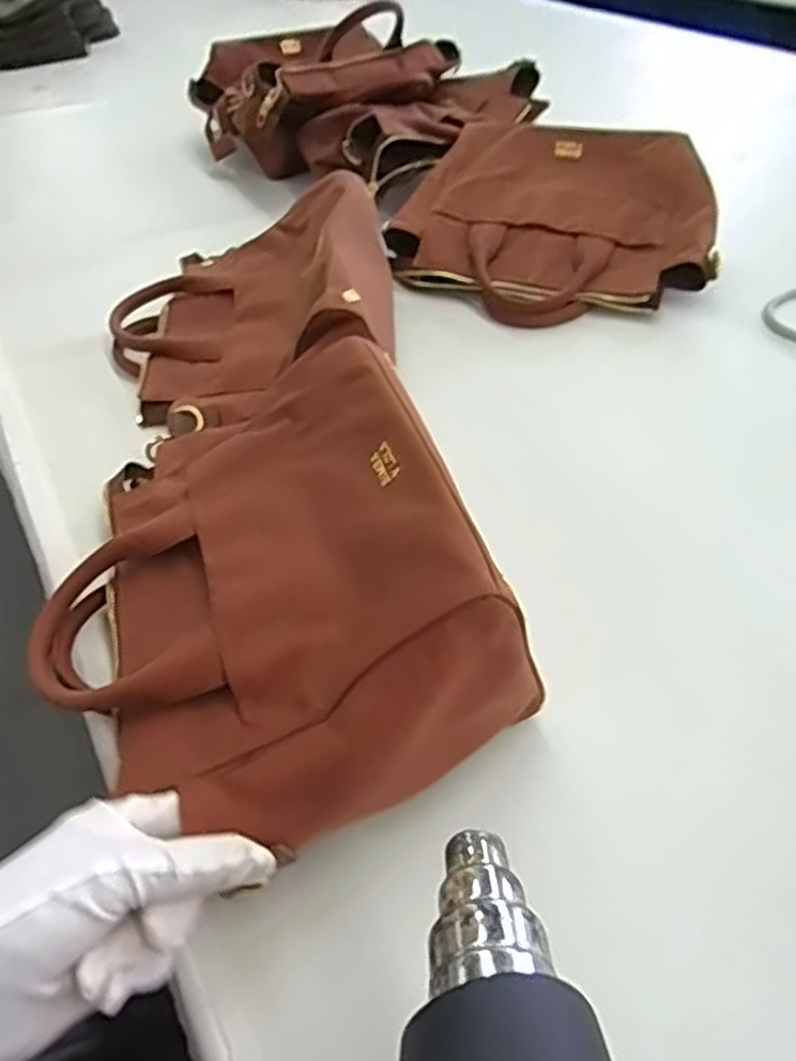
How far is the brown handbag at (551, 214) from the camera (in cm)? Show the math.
Edges: (383, 226), (718, 224)
True span ≈ 32.0 cm
Span in pixels = √((718 − 383)² + (226 − 224)²) = 335 px
Focal length ≈ 730 px
Distance from the camera = focal length × true span / span in pixels = 730 × 32.0 / 335 = 69.7 cm
